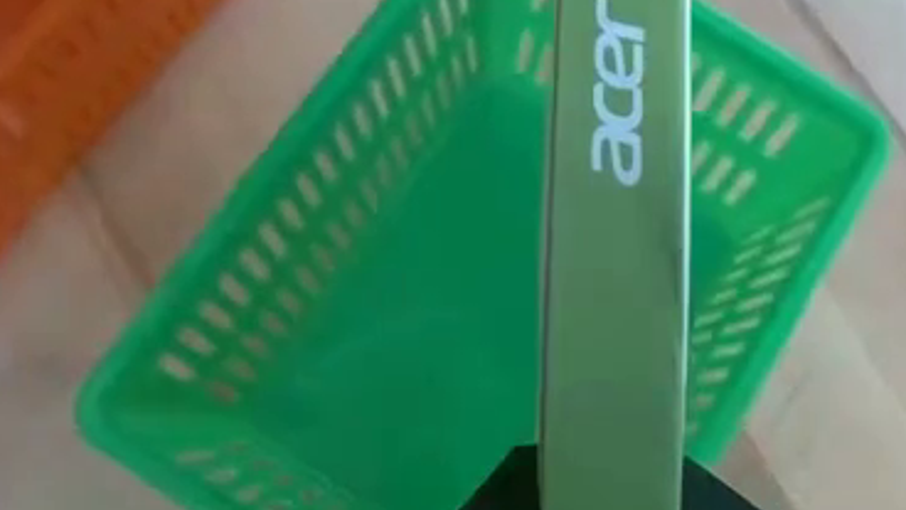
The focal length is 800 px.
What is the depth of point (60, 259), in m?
0.218
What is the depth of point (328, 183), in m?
0.190
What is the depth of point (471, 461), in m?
0.213
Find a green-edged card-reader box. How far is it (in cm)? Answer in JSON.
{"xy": [619, 102], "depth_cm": 8.8}
